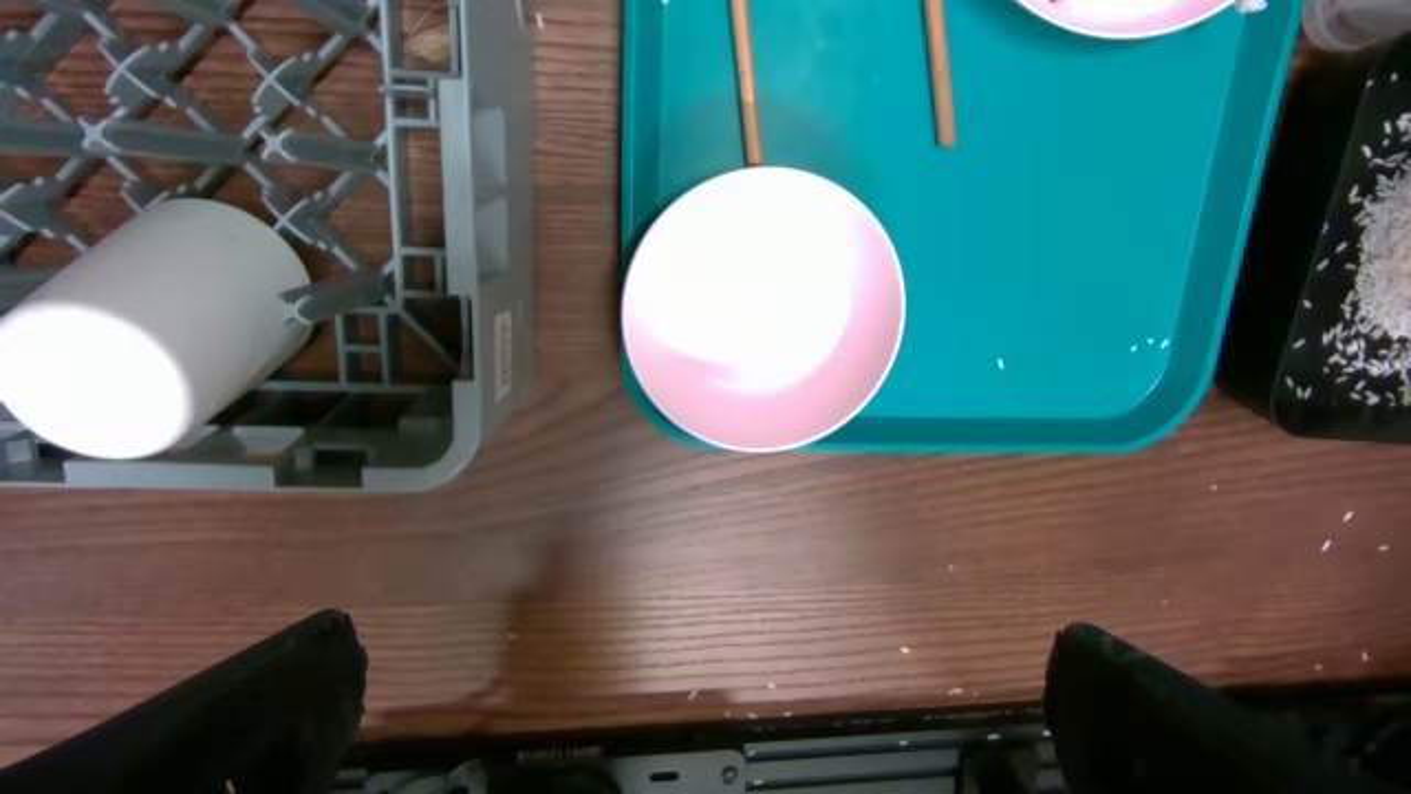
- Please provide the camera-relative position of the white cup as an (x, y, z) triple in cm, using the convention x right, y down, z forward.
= (-17.3, -2.1, 21.7)
